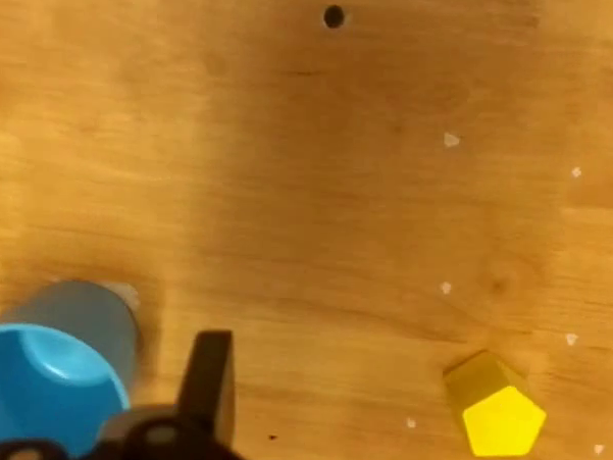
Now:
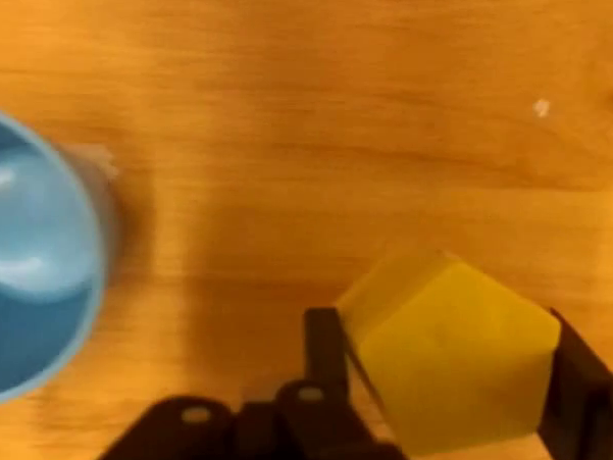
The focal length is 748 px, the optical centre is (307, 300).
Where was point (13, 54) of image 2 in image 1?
[71, 218]
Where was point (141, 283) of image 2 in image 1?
[151, 377]
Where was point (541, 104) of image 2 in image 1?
[445, 285]
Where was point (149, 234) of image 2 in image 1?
[158, 345]
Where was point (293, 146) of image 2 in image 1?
[266, 297]
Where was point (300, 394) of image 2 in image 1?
on the gripper
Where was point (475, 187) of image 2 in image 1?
[392, 335]
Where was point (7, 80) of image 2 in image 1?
[65, 235]
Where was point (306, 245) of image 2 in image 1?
[269, 362]
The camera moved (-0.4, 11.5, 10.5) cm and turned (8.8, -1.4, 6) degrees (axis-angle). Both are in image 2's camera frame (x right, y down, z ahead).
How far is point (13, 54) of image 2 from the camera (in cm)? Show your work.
Match in image 1: (71, 218)
Lens distortion: small
With the camera's turn undone = (71, 218) rotated by (-8.8, 1.4, -6) degrees = (90, 357)
Disparity in y = 357 - 54 = 303 px
Pixels from centre = 357 - 300 = 57 px
Depth = (focal length * move down - pixels from centre * move ahead) / disparity = (748 * 11.5 - 57 * 10.5) / 303 = (8602 - 598.5) / 303 = 8003.5 / 303 = 26.4 cm
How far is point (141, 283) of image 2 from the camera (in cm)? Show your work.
Match in image 1: (151, 377)
Lens distortion: small
With the camera's turn undone = (151, 377) rotated by (-8.8, 1.4, -6) degrees = (181, 511)
Disparity in y = 511 - 283 = 228 px
Pixels from centre = 511 - 300 = 211 px
Depth = (focal length * move down - pixels from centre * move ahead) / disparity = (748 * 11.5 - 211 * 10.5) / 228 = (8602 - 2215.5) / 228 = 6386.5 / 228 = 28.0 cm
